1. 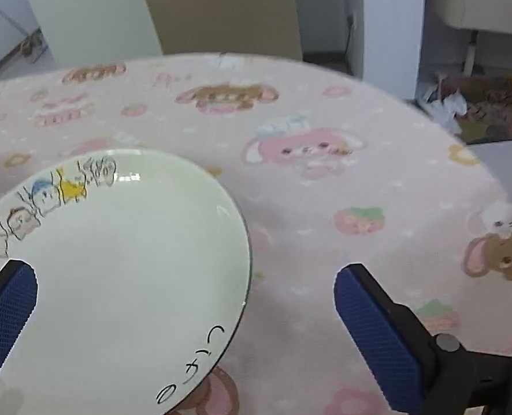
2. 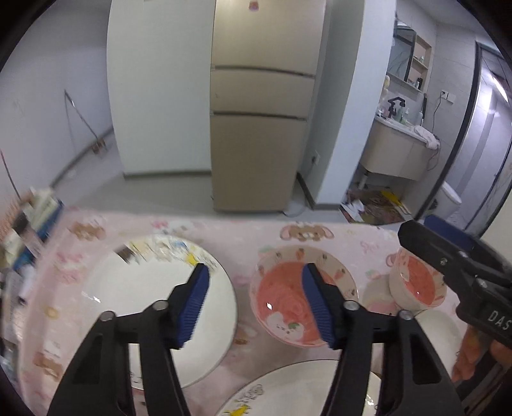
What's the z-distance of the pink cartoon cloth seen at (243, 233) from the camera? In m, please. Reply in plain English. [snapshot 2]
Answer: About 0.322 meters from the camera.
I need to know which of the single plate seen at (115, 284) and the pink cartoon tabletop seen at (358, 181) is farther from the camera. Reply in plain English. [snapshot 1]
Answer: Farther: the pink cartoon tabletop
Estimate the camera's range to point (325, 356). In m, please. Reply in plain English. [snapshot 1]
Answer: About 0.168 meters.
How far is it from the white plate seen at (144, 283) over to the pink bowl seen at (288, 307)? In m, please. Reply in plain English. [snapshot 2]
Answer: Straight line: 0.200 meters.
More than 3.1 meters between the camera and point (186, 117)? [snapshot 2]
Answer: no
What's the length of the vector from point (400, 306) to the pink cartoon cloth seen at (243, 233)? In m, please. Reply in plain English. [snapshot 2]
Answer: Straight line: 0.291 meters.
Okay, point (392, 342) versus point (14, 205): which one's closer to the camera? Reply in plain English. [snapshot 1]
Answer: Point (392, 342).
